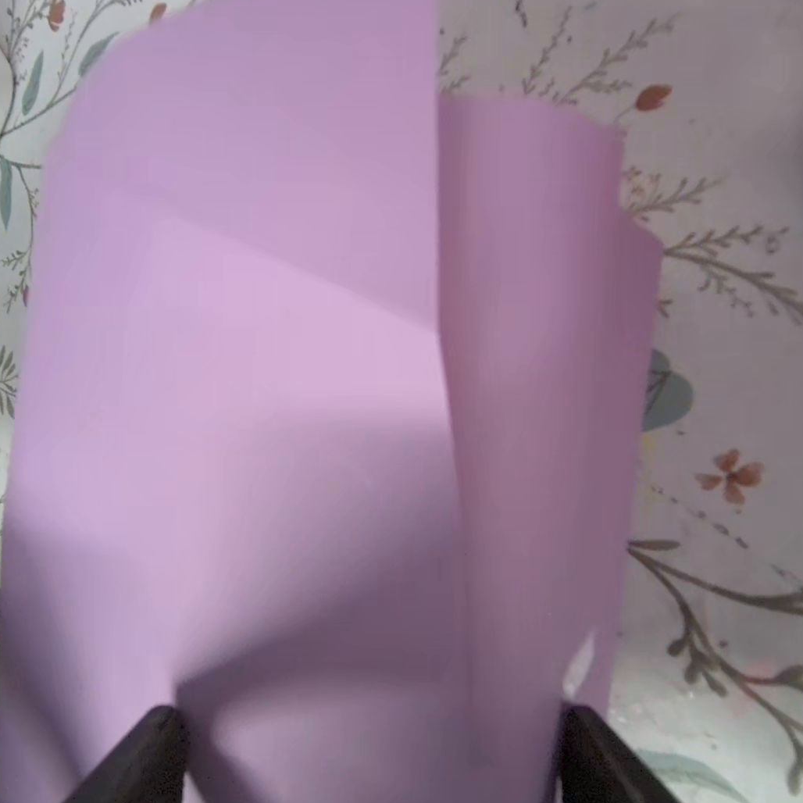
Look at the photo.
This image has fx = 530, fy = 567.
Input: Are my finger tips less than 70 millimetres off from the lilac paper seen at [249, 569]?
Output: yep
